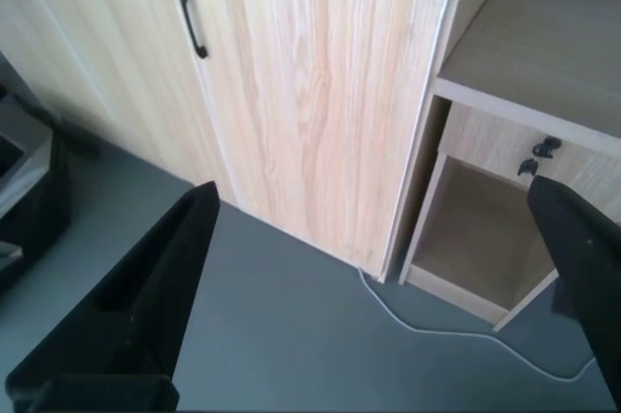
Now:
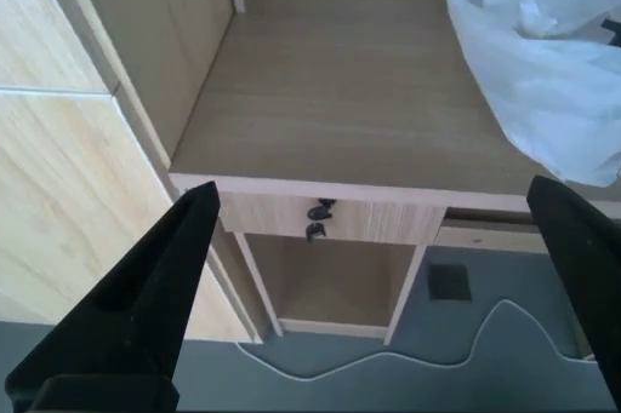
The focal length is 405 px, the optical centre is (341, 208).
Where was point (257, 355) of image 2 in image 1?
[375, 290]
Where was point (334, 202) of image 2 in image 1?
[560, 145]
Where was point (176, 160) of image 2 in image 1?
[443, 70]
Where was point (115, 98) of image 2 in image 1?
[447, 0]
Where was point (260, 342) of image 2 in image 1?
[381, 280]
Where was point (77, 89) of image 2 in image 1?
out of view
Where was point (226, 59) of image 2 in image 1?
[491, 11]
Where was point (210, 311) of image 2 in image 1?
[370, 229]
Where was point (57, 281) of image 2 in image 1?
[270, 156]
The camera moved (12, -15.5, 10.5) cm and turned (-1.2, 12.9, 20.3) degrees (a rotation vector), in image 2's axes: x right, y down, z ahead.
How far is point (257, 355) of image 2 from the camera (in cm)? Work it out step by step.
Match in image 1: (375, 290)
Lens distortion: small
Corrected for the turn = (375, 290) rotated by (1.2, -12.9, -20.3) degrees = (310, 280)
Disparity in y = 280 - 355 = -75 px
Pixels from centre = 280 - 208 = 72 px
Depth = (focal length * move down - pixels from centre * move ahead) / disparity = (405 * (-15.5) - 72 * 10.5) / (-75) = (-6277.5 - 756) / (-75) = -7033.5 / (-75) = 93.8 cm
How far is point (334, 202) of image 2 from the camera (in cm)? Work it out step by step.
Match in image 1: (560, 145)
Lens distortion: small
Corrected for the turn = (560, 145) rotated by (1.2, -12.9, -20.3) degrees = (423, 90)
Disparity in y = 90 - 202 = -112 px
Pixels from centre = 90 - 208 = -118 px
Depth = (focal length * move down - pixels from centre * move ahead) / disparity = (405 * (-15.5) - (-118) * 10.5) / (-112) = (-6277.5 - (-1239)) / (-112) = -5038.5 / (-112) = 45.0 cm
